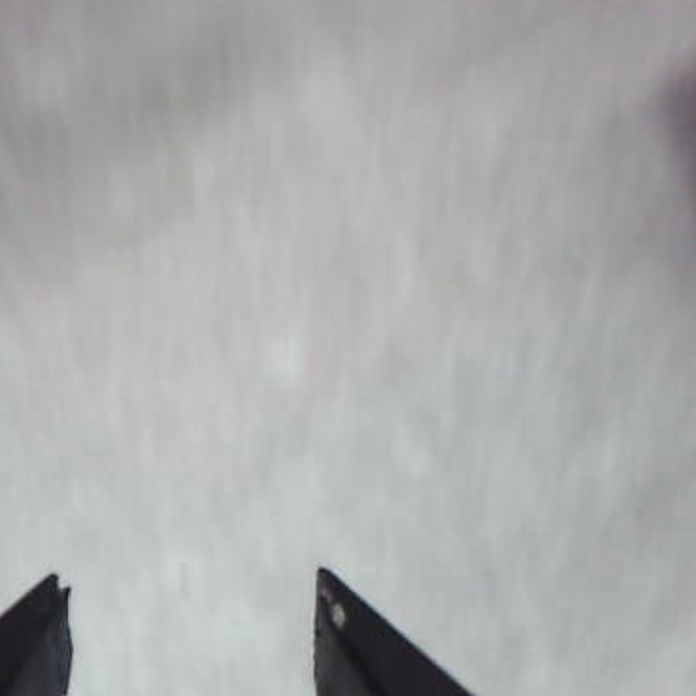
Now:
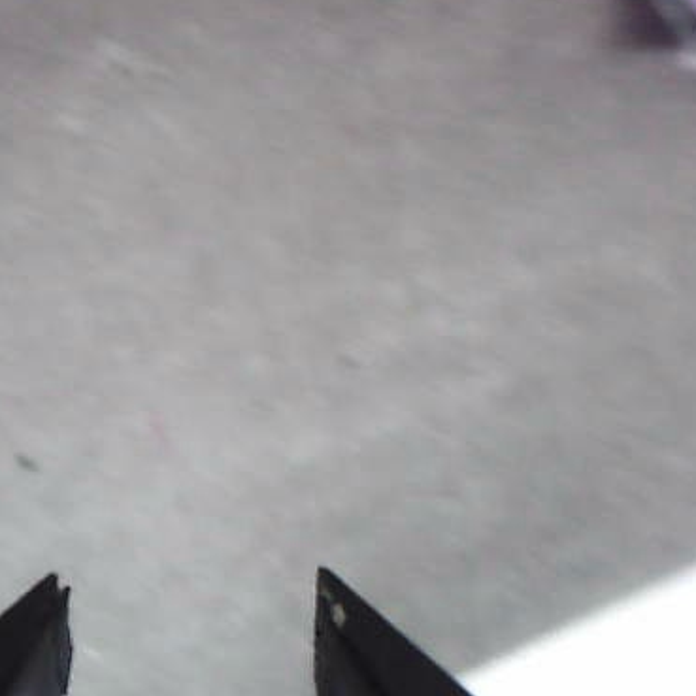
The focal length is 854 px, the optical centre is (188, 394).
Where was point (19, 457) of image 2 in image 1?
out of view
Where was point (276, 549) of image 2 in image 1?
out of view
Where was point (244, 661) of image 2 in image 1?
out of view
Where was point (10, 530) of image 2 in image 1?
out of view
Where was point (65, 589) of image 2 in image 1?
on the gripper
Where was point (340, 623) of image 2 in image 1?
on the gripper
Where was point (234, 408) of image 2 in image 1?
out of view
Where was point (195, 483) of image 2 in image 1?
out of view
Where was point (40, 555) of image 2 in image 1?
out of view
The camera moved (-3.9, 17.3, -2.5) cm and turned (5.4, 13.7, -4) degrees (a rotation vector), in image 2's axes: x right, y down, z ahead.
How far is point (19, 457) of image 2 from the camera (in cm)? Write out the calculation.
In image 1: out of view, so can't triangulate
Estimated depth ≈ 27.4 cm
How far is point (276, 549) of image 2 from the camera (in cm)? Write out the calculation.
In image 1: out of view, so can't triangulate
Estimated depth ≈ 30.3 cm
